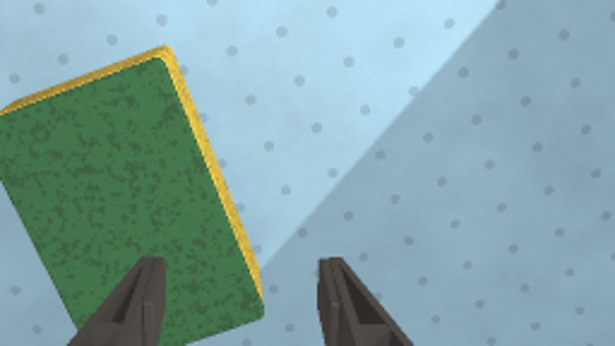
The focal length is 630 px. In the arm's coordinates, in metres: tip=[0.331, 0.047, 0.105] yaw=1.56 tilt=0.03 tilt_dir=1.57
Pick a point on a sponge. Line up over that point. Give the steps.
Sponge: at (128, 195)
Where the gripper would land: (232, 134)
Offset right in the image ≈ -0.039 m
Offset up in the image ≈ -0.012 m
Image right, in the arm's axes = (cos(yaw), sin(yaw)) = (cos(1.56), sin(1.56)) = (0.011, 1.000)
Image up, in the arm's axes = (-sin(yaw), cos(yaw)) = (-1.000, 0.011)
Move = offset right · image right + offset up · image up = -0.039 · (0.011, 1.000) + (-0.012) · (-1.000, 0.011) = (0.012, -0.039) m
Goal = tip + move = (0.331, 0.047) + (0.012, -0.039) = (0.343, 0.008) m
Distance to move = √(0.012² + (-0.039)²) = 0.041 m
Lined up already (within 0.02 m)? 0.041 ≥ 0.02, so no
